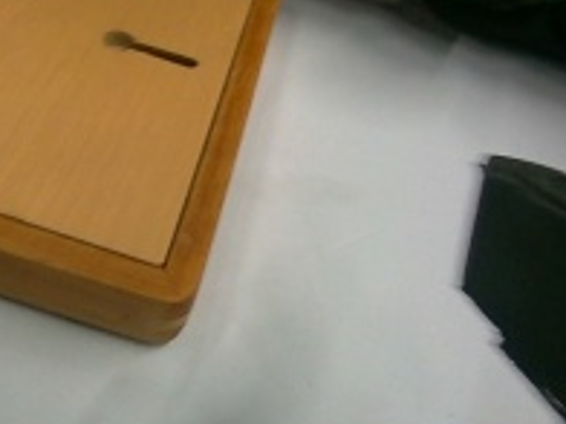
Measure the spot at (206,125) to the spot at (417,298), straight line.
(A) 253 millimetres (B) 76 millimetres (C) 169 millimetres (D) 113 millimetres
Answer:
B
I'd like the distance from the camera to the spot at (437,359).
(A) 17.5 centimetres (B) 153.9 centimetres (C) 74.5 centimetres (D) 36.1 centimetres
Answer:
A
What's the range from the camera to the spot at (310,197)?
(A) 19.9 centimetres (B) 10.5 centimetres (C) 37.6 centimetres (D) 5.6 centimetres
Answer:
A
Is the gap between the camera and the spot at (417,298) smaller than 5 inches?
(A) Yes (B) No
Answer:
B
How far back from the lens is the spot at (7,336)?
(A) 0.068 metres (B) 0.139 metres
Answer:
B
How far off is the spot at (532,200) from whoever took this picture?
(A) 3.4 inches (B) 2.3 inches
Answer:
A
